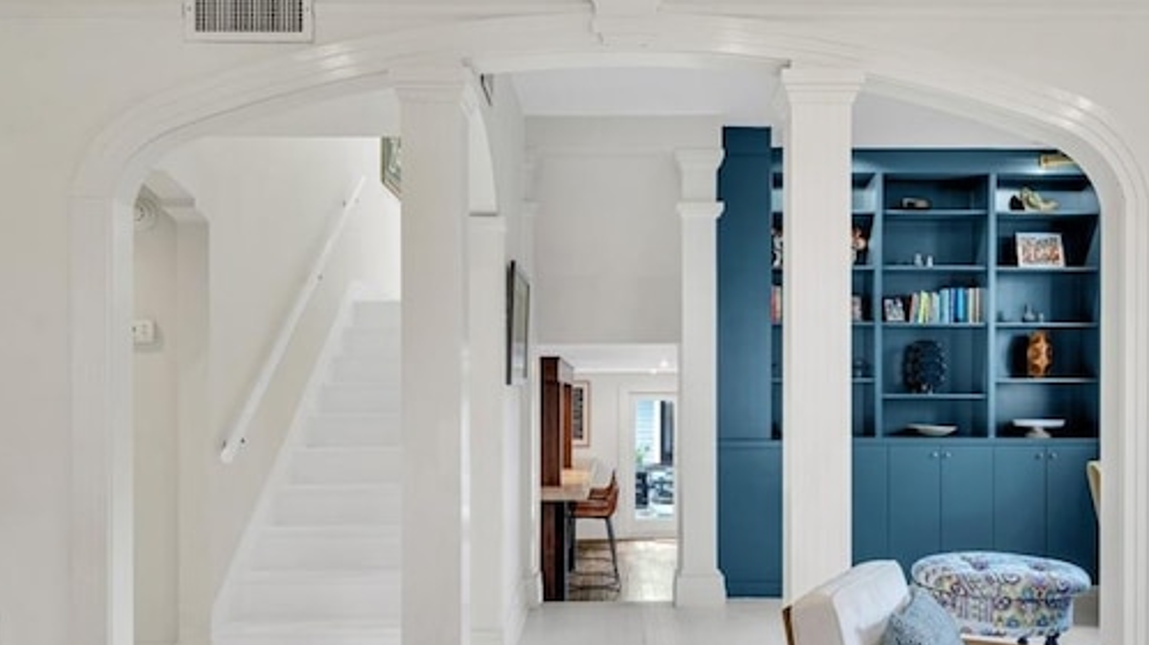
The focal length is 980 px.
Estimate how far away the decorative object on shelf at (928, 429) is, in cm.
653.3
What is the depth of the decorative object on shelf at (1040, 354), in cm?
658.6
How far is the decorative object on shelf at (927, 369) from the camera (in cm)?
659.0
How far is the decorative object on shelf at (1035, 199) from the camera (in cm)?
659.0
